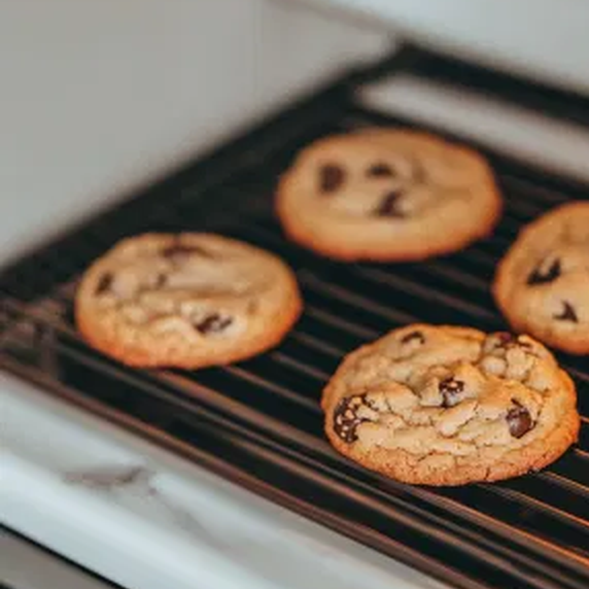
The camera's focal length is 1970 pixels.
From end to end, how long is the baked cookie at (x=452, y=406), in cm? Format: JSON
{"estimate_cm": 7.9}

